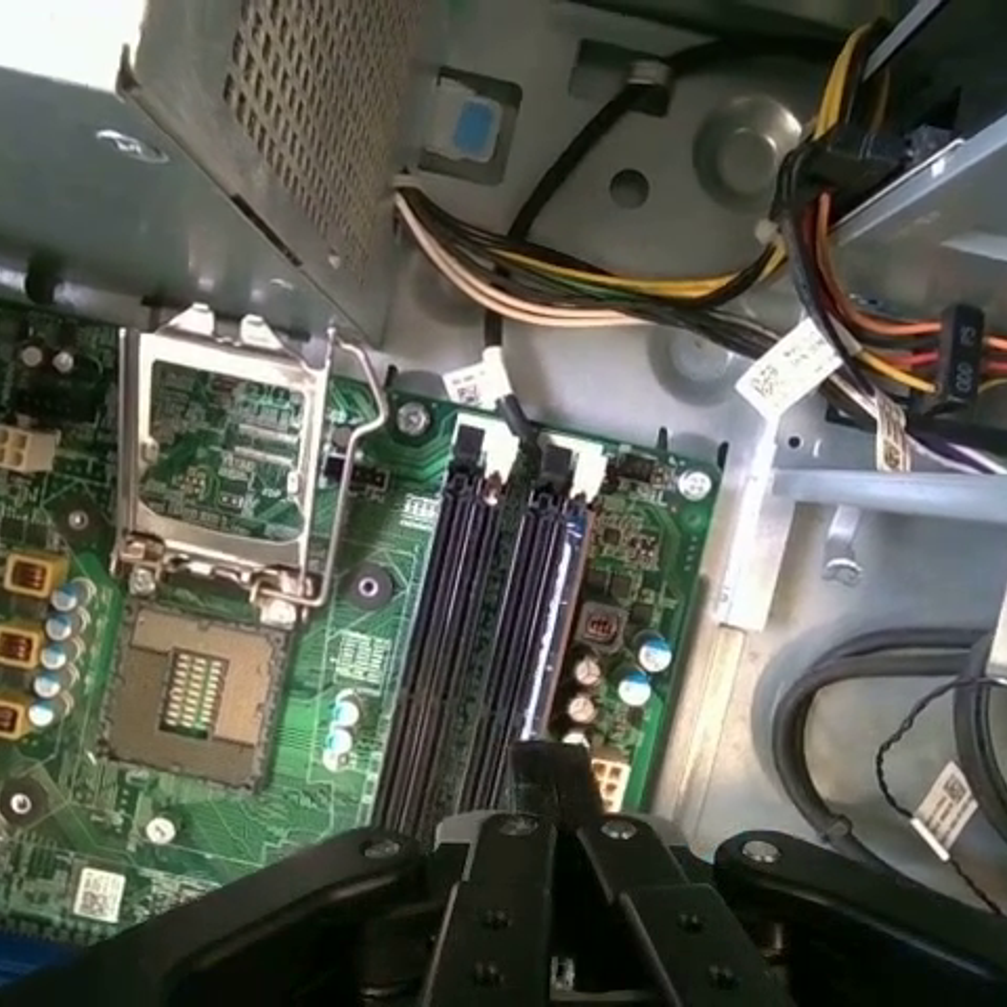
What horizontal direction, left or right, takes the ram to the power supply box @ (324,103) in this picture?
left
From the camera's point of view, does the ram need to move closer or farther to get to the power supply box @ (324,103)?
closer
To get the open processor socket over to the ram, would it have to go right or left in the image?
right
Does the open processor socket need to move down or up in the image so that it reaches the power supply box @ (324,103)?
up
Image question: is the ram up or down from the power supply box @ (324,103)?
down
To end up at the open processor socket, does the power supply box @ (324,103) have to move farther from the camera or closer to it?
farther
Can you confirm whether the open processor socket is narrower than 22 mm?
no
